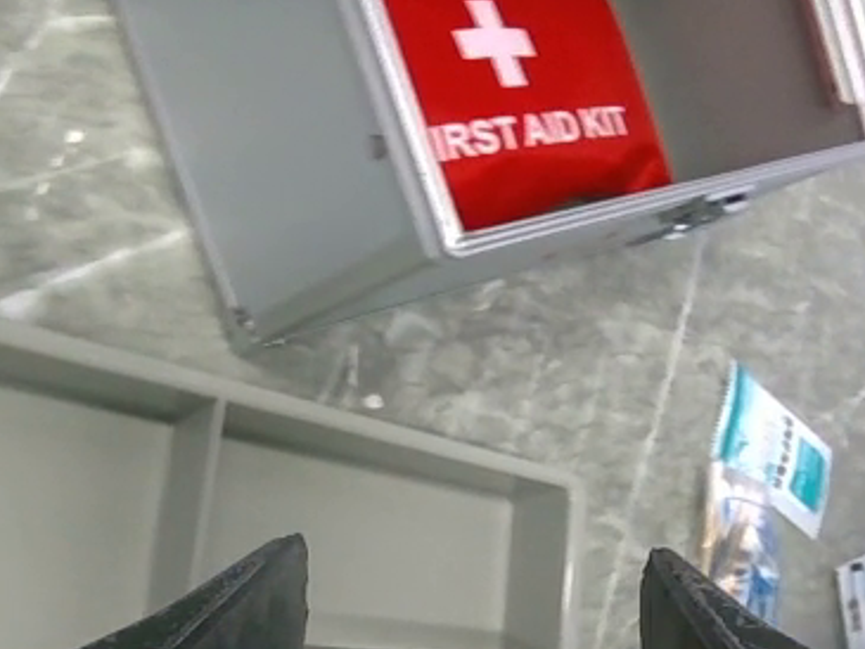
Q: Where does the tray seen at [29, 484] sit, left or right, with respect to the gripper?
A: Left
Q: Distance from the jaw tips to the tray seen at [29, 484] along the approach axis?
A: About 76 mm
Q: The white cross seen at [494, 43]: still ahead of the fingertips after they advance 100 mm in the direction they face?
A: Yes
